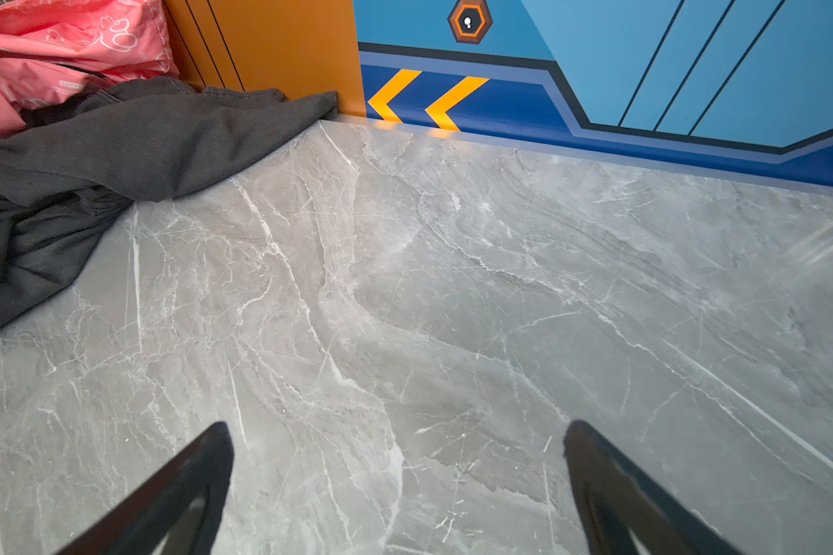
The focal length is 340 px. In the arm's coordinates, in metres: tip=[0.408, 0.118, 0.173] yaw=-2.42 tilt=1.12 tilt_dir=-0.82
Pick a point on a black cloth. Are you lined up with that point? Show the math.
Black cloth: pixel (85, 164)
Spot straight below the gripper: (410, 484)
Offset right in the picture ≈ -0.296 m
Offset up in the picture ≈ 0.234 m
Picture right, in the arm's axes = (cos(yaw), sin(yaw)) = (cos(-2.42), sin(-2.42)) = (-0.751, -0.661)
Picture up, in the arm's axes = (-sin(yaw), cos(yaw)) = (0.661, -0.751)
Move = offset right * picture right + offset up * picture up = -0.296 * (-0.751, -0.661) + 0.234 * (0.661, -0.751) = (0.377, 0.020) m
Goal = tip + move = (0.408, 0.118) + (0.377, 0.020) = (0.785, 0.138) m
Length of the move = sqrt(0.377^2 + 0.020^2) = 0.378 m
Lined up (within 0.02 m)? 0.378 >= 0.02, so no
